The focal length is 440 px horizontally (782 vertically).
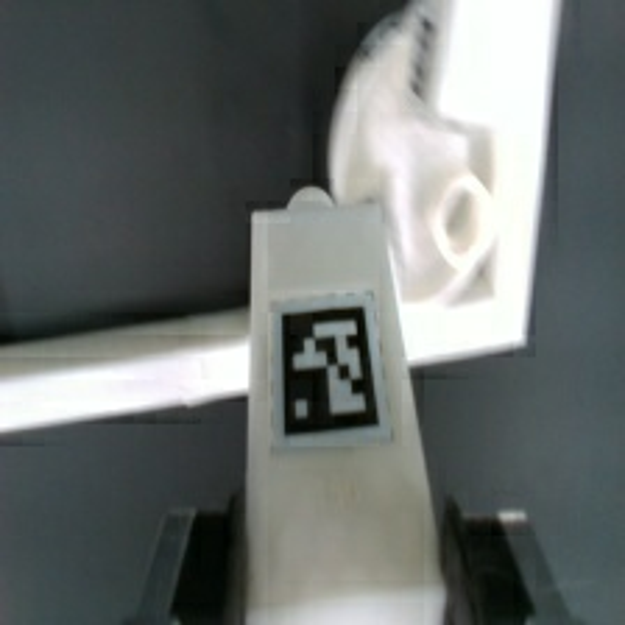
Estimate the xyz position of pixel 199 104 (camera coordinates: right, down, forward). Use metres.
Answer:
(-0.072, -0.070, 0.271)

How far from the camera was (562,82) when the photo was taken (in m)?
0.279

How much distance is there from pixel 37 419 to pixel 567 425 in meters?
0.373

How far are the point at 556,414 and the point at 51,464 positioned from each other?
1.232ft

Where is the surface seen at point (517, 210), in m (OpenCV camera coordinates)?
(0.121, -0.033, 0.266)

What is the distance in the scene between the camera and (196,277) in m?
0.295

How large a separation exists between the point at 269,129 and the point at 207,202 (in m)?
0.048

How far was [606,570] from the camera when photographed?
0.377m

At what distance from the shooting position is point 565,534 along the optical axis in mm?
364

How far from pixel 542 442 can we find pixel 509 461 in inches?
1.04

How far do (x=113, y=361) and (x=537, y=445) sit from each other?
30.8 cm

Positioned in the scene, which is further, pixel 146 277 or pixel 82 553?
pixel 82 553

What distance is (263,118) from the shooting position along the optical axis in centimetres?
27.5

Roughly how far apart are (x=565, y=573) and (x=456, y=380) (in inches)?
6.01

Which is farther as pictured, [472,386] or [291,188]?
[472,386]

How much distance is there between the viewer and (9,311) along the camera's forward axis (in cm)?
29.2

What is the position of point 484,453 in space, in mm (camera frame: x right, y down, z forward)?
(129, 63, 341)

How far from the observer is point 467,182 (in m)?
0.267

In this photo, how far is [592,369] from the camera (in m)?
0.330

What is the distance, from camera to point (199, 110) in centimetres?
27.2
